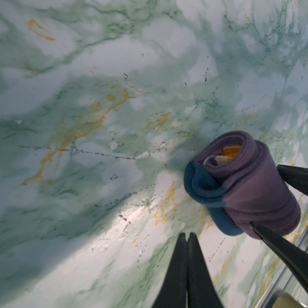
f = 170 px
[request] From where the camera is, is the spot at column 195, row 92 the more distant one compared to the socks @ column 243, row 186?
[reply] yes
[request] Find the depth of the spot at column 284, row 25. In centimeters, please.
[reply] 19.7
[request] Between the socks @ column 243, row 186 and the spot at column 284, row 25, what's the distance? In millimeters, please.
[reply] 236
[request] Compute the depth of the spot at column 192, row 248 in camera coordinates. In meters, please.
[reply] 0.079
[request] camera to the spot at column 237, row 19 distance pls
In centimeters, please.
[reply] 15.9
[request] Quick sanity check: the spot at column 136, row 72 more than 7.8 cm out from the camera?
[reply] yes
